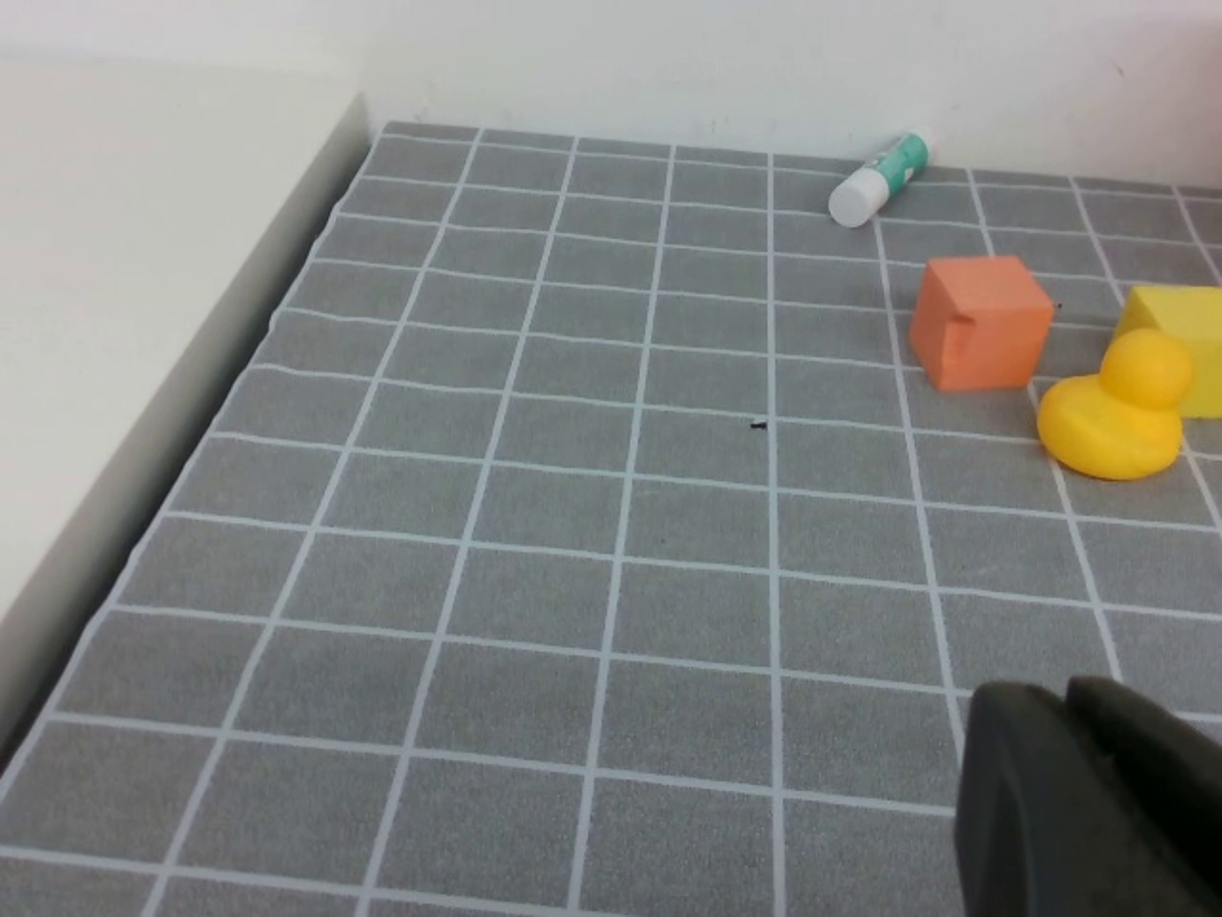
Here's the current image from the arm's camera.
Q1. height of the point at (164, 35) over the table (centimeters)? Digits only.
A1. 3.6

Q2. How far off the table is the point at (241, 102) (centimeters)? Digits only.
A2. 1.6

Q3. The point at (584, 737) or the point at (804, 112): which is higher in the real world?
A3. point at (804, 112)

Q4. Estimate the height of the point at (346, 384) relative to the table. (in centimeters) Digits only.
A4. 0.0

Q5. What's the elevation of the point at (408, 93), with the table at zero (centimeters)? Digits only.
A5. 1.6

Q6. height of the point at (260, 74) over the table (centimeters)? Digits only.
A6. 1.8

